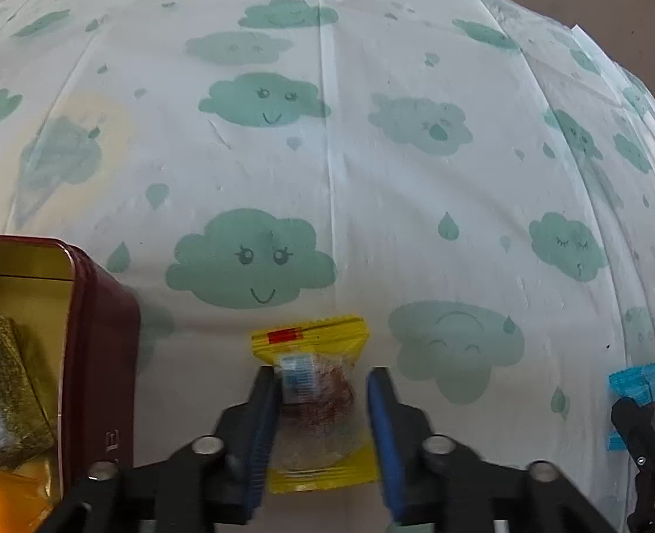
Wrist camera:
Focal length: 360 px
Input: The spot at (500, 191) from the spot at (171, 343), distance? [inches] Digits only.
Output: 7
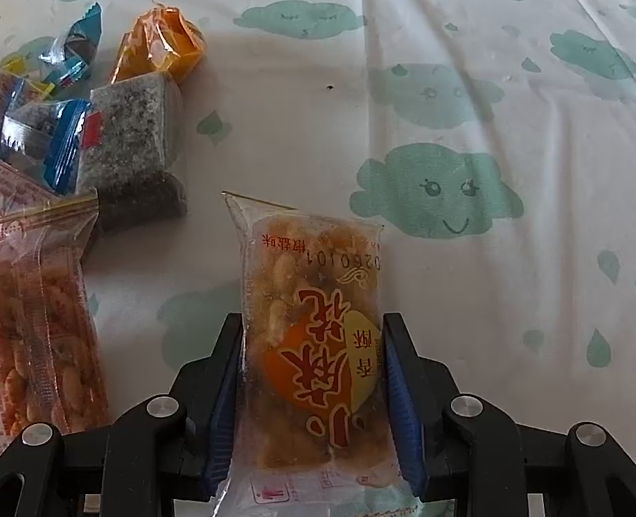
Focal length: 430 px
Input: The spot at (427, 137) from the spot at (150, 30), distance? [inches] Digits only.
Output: 5
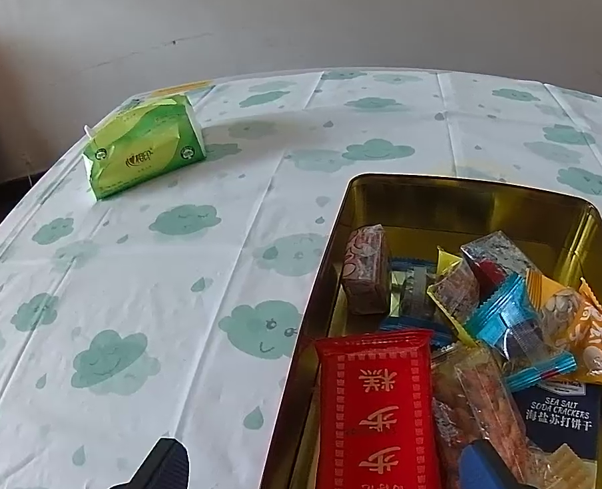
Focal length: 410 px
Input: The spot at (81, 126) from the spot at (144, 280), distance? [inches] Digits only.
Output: 64
